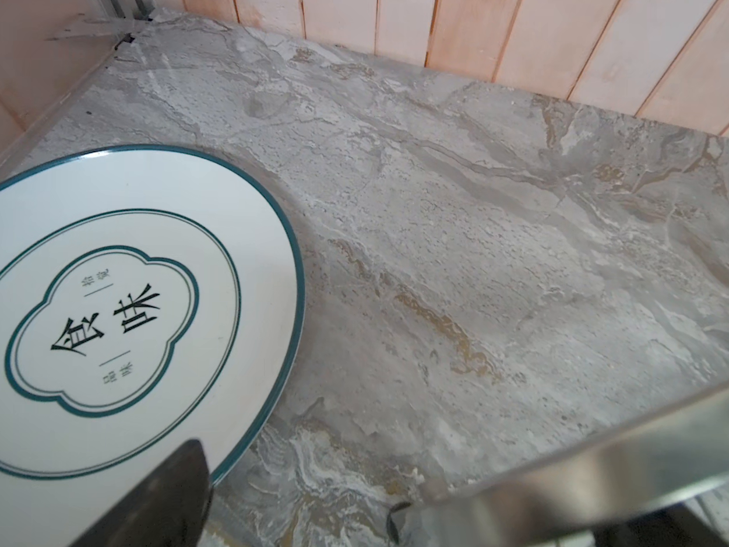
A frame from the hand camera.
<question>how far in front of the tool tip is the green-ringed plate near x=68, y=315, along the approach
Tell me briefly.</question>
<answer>10.6 cm more.</answer>
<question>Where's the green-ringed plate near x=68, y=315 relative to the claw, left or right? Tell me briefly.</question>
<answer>Left, as far as I can tell.</answer>
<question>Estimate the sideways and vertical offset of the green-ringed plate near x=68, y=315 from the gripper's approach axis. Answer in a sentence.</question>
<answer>Move 16.8 cm to the left and 4.0 cm down.</answer>
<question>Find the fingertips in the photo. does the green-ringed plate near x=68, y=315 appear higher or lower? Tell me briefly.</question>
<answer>In the photo, the green-ringed plate near x=68, y=315 appears higher than the fingertips.</answer>
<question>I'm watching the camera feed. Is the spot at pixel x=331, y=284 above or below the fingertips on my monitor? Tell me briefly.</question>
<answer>In the photo, the spot at pixel x=331, y=284 is above the fingertips.</answer>
